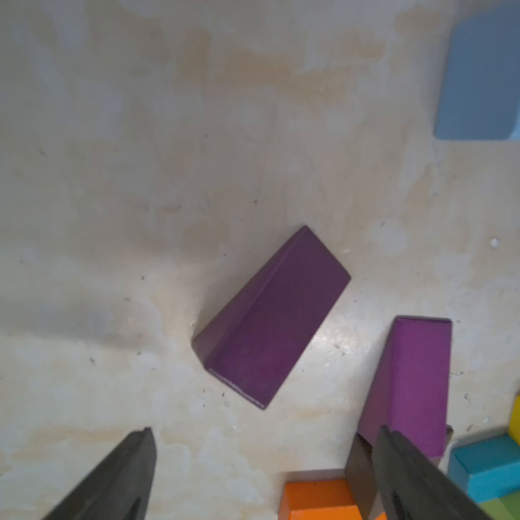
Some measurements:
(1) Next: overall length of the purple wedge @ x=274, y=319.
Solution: 0.057 m
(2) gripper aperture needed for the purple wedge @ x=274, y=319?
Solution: 0.030 m
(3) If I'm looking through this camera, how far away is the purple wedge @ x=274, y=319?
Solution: 0.101 m
